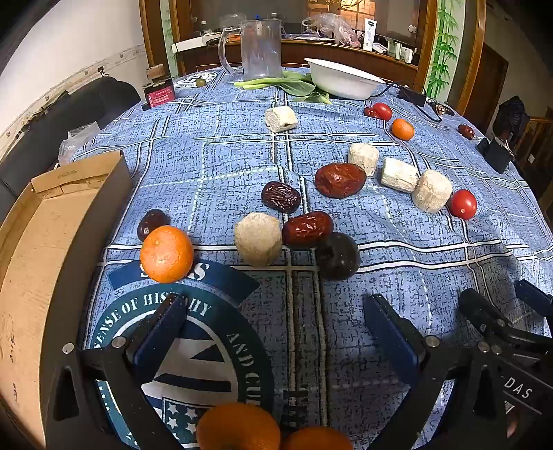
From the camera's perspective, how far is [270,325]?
10.5 centimetres

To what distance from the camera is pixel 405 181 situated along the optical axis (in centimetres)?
15.3

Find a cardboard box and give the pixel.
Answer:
(52, 242)

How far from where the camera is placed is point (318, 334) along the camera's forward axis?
10.1 cm

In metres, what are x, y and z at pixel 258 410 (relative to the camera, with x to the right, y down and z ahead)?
(-0.007, 0.075, 0.067)

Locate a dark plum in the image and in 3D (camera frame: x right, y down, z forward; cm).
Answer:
[337,256], at (3.3, 1.3, 11.1)

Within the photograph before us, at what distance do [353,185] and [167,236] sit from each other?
13.1 cm

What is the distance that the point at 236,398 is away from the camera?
8.0cm

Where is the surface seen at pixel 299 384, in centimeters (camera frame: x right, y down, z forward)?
(1.2, 7.5, 8.6)

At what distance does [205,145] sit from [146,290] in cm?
13.7

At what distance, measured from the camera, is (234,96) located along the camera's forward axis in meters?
0.307

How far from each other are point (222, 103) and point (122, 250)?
0.881ft

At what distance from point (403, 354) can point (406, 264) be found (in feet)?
0.240

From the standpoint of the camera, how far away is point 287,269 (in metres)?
0.125

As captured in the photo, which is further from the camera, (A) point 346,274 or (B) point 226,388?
(A) point 346,274

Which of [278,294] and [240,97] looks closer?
[278,294]

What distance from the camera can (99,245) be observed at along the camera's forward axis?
0.414ft

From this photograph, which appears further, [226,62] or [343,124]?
[226,62]

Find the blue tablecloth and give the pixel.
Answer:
[242, 145]

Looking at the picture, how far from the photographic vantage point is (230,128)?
231 millimetres
